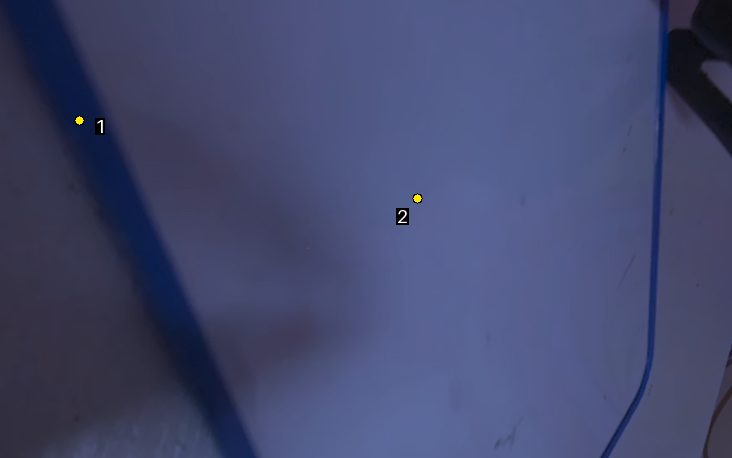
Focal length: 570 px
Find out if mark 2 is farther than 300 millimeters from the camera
Nope.

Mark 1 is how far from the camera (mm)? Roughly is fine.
73 millimeters.

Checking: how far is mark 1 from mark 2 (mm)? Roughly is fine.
78 millimeters.

